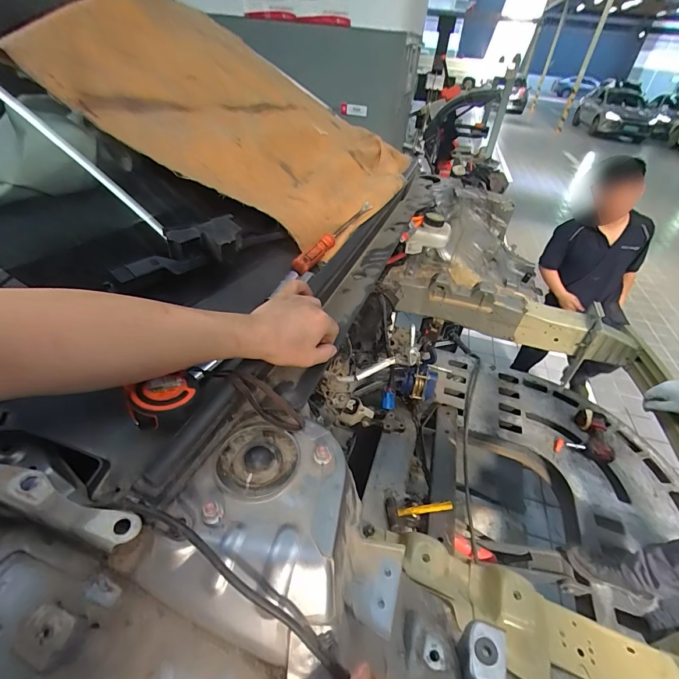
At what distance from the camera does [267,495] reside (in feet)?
1.206

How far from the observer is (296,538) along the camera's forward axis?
0.342 m

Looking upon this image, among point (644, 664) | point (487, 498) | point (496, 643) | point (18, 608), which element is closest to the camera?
point (18, 608)

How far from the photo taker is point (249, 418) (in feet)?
1.441

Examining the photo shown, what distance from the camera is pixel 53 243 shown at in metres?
0.478

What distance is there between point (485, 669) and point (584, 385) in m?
2.525

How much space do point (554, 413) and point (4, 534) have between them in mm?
2245

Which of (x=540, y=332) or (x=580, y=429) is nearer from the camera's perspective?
(x=540, y=332)

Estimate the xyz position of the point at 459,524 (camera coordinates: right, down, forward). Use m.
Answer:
(0.533, 0.823, 1.643)

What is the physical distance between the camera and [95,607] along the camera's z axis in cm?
31.6

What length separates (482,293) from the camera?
1350 millimetres

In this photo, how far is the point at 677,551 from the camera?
3.871 ft

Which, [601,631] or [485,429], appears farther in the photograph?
[485,429]

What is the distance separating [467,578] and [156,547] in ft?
1.709

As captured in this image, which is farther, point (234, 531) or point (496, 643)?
point (496, 643)

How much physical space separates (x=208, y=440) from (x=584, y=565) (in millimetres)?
1577

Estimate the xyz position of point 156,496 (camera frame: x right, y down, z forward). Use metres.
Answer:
(-0.163, 0.140, 0.330)

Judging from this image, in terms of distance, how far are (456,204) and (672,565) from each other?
138.2 centimetres

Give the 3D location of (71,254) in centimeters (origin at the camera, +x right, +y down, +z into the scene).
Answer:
(-33.7, -10.7, 46.6)

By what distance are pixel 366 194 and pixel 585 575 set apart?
1.540 m

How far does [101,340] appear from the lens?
305 mm

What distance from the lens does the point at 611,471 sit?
1747 mm

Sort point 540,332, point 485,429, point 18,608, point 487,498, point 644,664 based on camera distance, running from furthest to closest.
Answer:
point 487,498, point 485,429, point 540,332, point 644,664, point 18,608
